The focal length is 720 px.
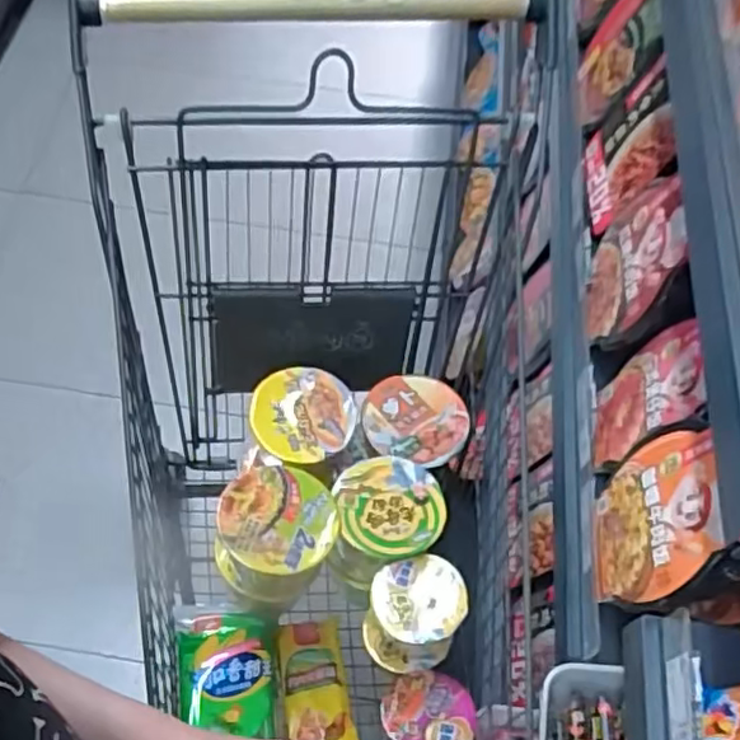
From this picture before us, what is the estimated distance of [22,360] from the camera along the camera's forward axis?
1.671 meters

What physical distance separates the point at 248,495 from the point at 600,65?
80.8cm

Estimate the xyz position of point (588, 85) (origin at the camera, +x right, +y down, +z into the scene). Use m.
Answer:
(0.294, -0.381, 1.207)

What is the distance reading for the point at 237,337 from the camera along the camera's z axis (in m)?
0.966

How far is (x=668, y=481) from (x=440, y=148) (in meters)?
0.437

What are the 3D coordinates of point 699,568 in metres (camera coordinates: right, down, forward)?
(0.265, 0.169, 0.613)

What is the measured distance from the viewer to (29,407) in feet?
5.328

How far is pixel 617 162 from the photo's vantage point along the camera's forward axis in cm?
107.3

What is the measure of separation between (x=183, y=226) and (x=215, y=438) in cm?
31.4

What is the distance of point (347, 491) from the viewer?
853 mm

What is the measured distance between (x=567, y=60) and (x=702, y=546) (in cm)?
93.6

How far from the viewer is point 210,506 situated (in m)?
1.072

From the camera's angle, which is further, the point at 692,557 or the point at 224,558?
the point at 224,558

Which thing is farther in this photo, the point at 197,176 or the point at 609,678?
the point at 197,176

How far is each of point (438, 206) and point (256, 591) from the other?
19.83 inches

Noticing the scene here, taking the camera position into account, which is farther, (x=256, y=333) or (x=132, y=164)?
(x=256, y=333)

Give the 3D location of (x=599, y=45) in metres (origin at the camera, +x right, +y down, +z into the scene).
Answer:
(0.310, -0.439, 1.228)

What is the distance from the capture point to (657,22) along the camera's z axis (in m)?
1.134

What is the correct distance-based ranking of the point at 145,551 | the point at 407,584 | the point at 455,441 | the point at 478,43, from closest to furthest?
the point at 145,551 → the point at 407,584 → the point at 455,441 → the point at 478,43

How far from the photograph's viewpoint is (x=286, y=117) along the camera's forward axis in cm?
84.3

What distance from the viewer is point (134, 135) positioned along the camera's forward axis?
2.714 ft

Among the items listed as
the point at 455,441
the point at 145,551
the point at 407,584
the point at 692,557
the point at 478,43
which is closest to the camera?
the point at 692,557

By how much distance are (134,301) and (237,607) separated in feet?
1.381
